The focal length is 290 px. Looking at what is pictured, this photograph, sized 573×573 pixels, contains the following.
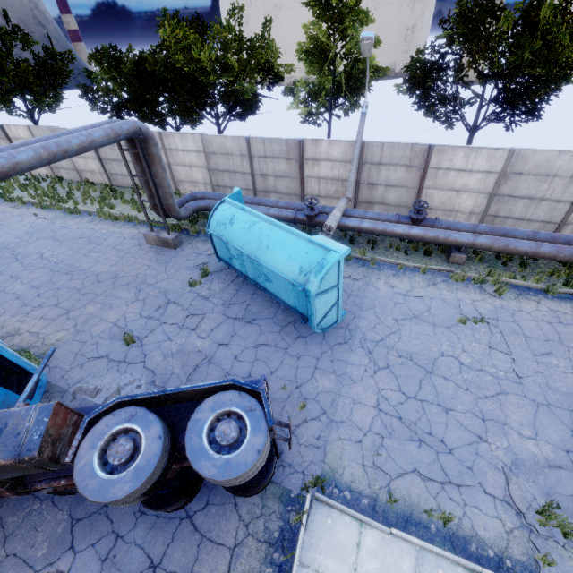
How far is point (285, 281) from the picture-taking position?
28.5 feet

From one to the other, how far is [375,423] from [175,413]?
4732mm

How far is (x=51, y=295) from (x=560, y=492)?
53.8 feet

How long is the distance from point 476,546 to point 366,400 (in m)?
3.19

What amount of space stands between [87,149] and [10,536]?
1005 cm

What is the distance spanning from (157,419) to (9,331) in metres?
9.41

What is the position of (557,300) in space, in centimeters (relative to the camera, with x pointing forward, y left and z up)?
(999, -945, -48)

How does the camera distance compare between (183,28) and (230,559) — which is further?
(183,28)

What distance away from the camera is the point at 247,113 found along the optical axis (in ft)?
58.2

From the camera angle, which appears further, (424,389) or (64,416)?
(424,389)

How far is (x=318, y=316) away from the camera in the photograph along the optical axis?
334 inches

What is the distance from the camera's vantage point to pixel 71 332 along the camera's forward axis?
9828mm

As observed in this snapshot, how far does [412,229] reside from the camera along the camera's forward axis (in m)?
11.7

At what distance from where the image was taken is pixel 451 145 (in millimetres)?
11875

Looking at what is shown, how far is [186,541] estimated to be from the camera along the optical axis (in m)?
5.51

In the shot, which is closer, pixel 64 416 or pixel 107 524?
pixel 64 416

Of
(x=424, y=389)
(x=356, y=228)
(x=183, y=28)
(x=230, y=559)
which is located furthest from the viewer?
(x=183, y=28)

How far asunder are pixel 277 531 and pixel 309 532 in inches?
24.6

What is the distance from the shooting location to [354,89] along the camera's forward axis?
54.6 ft

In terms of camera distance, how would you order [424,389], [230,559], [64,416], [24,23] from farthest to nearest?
[24,23] > [424,389] > [230,559] > [64,416]

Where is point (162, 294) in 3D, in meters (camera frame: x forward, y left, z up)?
(11.09, 4.80, -0.29)

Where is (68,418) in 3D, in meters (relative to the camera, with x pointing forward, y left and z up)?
(4.76, 3.62, -2.19)

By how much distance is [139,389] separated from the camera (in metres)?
8.05
